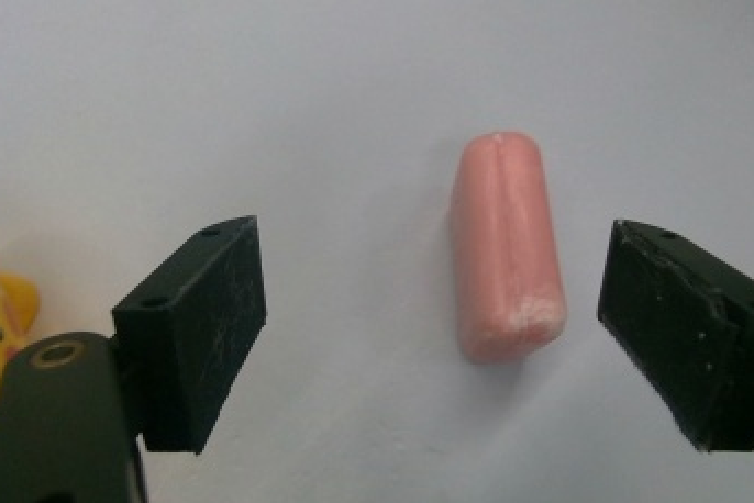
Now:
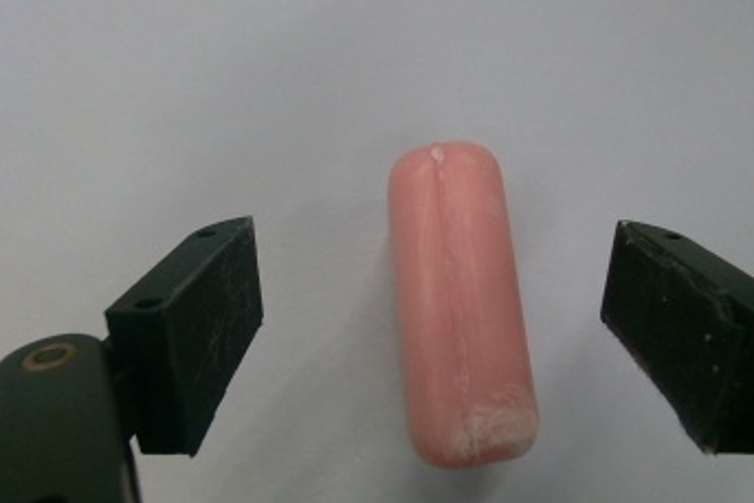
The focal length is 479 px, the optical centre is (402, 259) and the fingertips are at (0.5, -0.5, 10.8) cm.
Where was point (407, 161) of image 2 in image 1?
[476, 144]
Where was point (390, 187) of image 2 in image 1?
[463, 164]
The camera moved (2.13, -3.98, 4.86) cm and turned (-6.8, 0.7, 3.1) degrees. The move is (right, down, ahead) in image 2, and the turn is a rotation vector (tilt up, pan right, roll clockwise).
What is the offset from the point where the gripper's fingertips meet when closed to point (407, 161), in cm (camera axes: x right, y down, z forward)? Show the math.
Match in image 1: (476, 144)
Lens distortion: small
Corrected for the turn = (476, 144) rotated by (6.8, -0.7, -3.1) degrees = (465, 78)
Disparity in y = 78 − 161 = -83 px
Pixels from centre = 78 − 259 = -181 px
Depth = (focal length × move down − pixels from centre × move ahead) ÷ disparity = (479 × (-3.98) − (-181) × 4.86) ÷ (-83) = (-1906.42 − (-879.66)) ÷ (-83) = -1026.76 ÷ (-83) = 12.4 cm
Right of the camera = (x − centre x) × depth ÷ focal length = (407 − 402) × 12.4 ÷ 479 = 0.1 cm
Down from the camera = (y − centre y) × depth ÷ focal length = (161 − 259) × 12.4 ÷ 479 = -2.5 cm
Offset = (right, down, depth) − fingertips = (0.1, -2.5, 12.4) − (0.5, -0.5, 10.8) = (-0.4, -2.0, 1.6) cm
If I closed now, would that point be between the fingertips? no
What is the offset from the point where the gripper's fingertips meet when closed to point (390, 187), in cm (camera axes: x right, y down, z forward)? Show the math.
Match in image 1: (463, 164)
Lens distortion: small
Corrected for the turn = (463, 164) rotated by (6.8, -0.7, -3.1) degrees = (452, 100)
Disparity in y = 100 − 187 = -87 px
Pixels from centre = 100 − 259 = -159 px
Depth = (focal length × move down − pixels from centre × move ahead) ÷ disparity = (479 × (-3.98) − (-159) × 4.86) ÷ (-87) = (-1906.42 − (-772.74)) ÷ (-87) = -1133.68 ÷ (-87) = 13.0 cm
Right of the camera = (x − centre x) × depth ÷ focal length = (390 − 402) × 13.0 ÷ 479 = -0.3 cm
Down from the camera = (y − centre y) × depth ÷ focal length = (187 − 259) × 13.0 ÷ 479 = -2.0 cm
Offset = (right, down, depth) − fingertips = (-0.3, -2.0, 13.0) − (0.5, -0.5, 10.8) = (-0.8, -1.5, 2.2) cm
If I closed now, would that point be between the fingertips? no
